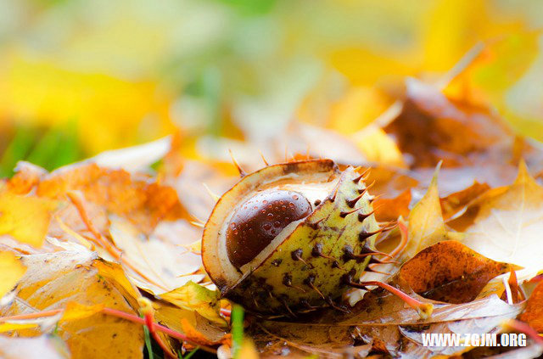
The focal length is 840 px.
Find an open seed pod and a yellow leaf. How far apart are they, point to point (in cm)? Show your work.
Open seed pod: pixel (290, 236), depth ≈ 23.2 cm
Yellow leaf: pixel (425, 221), depth ≈ 25.2 cm
Difference in the image plane ≈ 4.1 cm
Depth difference = 25.2 - 23.2 = 2.0 cm
Straight-line distance = √(difference in the image plane² + depth difference²) = √(4.1² + 2.0²) = 4.6 cm
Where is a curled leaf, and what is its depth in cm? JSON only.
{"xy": [450, 272], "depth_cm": 24.1}
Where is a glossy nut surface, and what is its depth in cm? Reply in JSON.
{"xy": [262, 222], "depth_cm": 24.0}
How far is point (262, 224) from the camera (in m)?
0.240
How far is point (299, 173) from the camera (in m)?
0.266
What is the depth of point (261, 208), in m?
0.242
